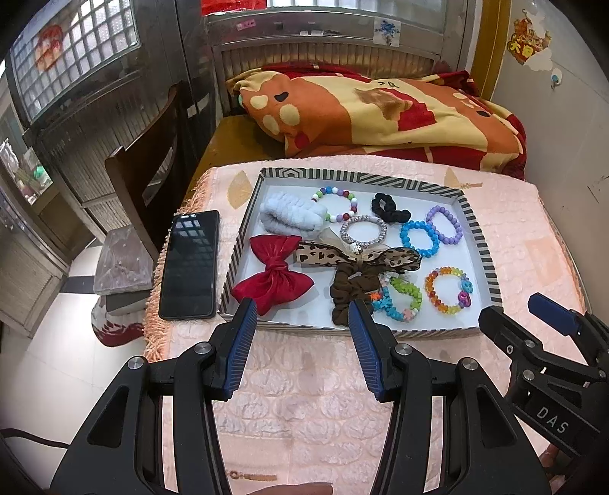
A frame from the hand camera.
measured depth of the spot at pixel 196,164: 67.3 centimetres.
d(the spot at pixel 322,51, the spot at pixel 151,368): 68.3 centimetres.
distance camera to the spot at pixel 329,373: 21.0 centimetres.
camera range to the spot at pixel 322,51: 44.6 centimetres.
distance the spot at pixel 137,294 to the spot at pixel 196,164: 45.2 centimetres.
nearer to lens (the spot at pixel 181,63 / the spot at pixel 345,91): The spot at pixel 345,91.
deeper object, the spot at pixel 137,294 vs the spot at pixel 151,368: The spot at pixel 137,294.
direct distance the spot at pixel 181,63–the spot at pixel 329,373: 72.1 centimetres.
